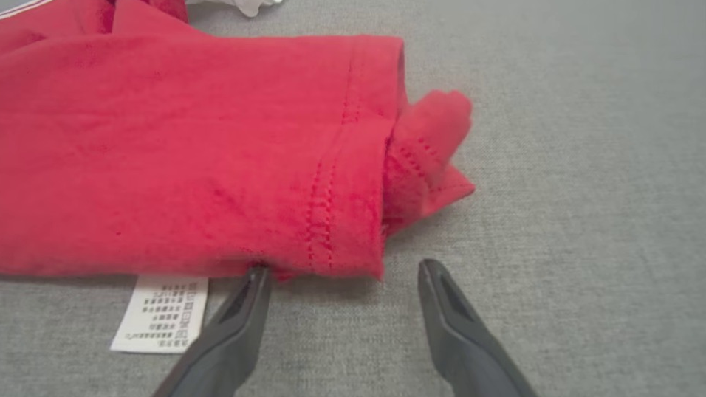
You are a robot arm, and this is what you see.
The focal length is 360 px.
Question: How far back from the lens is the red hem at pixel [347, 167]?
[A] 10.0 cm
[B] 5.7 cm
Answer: A

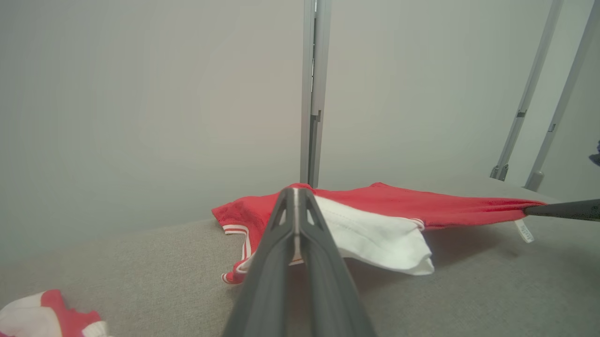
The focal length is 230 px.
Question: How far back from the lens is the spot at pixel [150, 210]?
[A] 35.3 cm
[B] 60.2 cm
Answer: B

